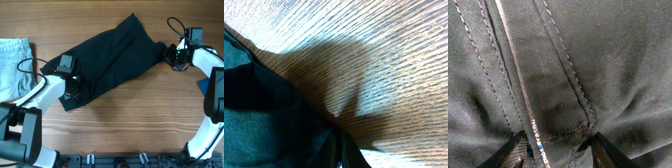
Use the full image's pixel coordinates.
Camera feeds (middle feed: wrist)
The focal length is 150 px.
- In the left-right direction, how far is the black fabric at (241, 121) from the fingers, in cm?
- Left: 4.7cm
